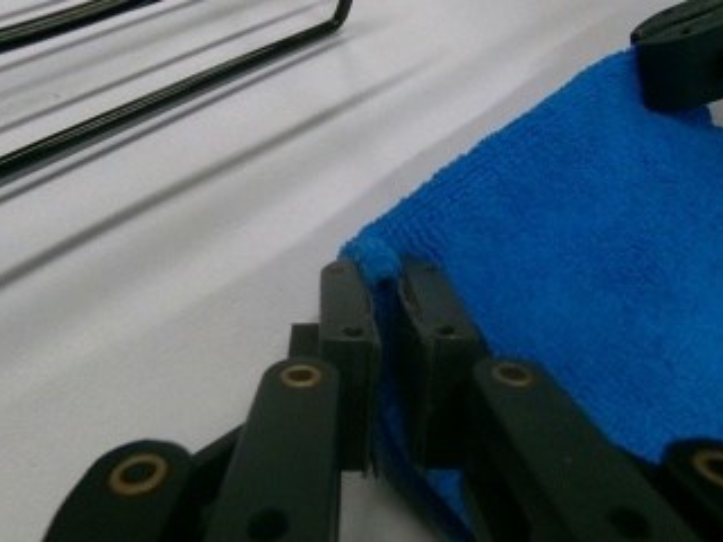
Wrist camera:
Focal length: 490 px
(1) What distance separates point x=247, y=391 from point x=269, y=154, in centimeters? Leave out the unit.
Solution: 6.4
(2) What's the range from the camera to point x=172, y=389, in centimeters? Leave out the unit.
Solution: 10.0
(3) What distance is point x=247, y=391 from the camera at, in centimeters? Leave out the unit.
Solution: 10.4
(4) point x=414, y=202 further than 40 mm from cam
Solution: yes
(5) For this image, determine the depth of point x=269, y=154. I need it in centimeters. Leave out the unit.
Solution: 13.2
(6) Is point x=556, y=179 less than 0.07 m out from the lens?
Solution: no
